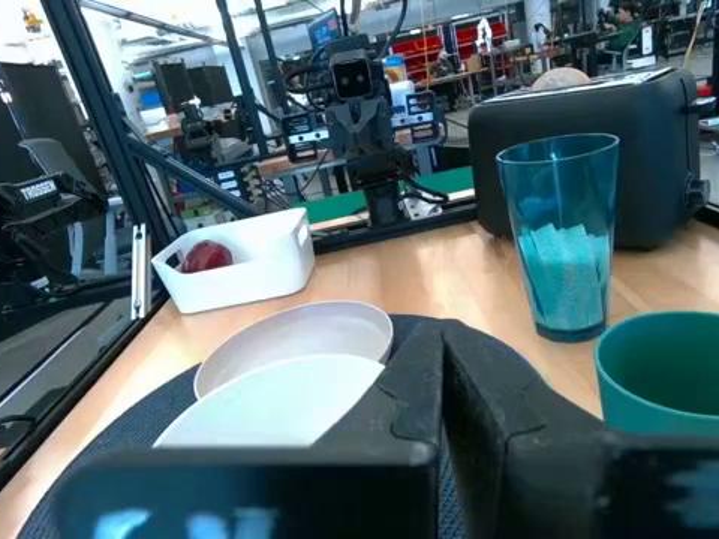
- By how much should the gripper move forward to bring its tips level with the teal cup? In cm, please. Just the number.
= 10.8
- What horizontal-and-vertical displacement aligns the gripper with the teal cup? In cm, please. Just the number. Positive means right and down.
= [+14.4, +7.4]
